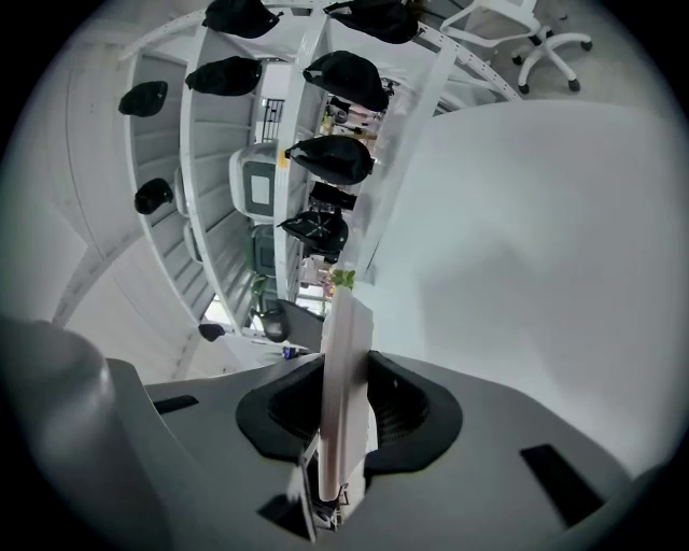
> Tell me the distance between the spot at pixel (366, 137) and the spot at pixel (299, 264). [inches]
Somewhere around 66.9 inches.
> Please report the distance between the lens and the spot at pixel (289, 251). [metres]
Maybe 0.791 metres.
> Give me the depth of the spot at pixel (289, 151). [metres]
It's 0.421 metres away.
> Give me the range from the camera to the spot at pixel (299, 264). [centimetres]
Its depth is about 147.2 centimetres.
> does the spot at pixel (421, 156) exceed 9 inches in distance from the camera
Yes
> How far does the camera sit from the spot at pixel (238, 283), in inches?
Roughly 43.3 inches.
